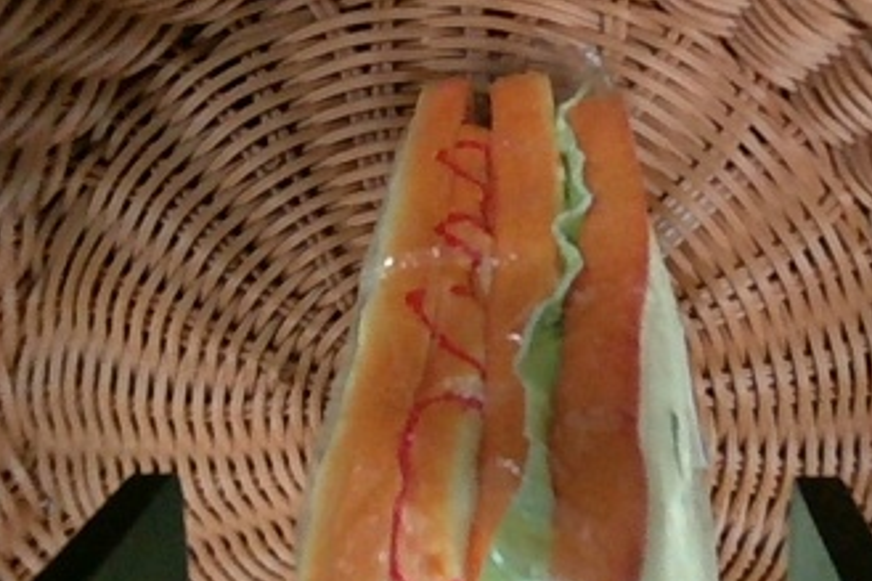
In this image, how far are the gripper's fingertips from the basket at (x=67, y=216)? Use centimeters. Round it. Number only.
14

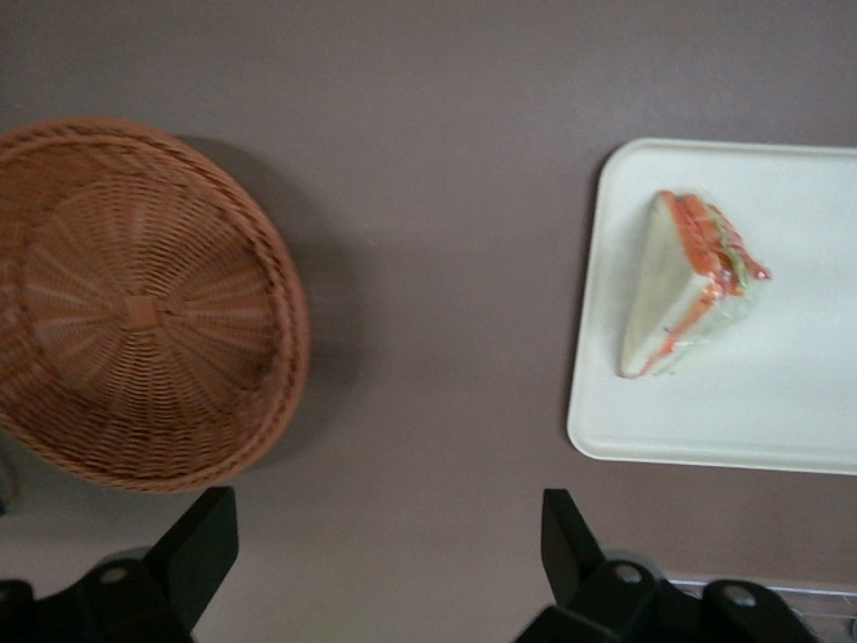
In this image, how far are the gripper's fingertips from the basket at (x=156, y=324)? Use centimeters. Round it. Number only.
35

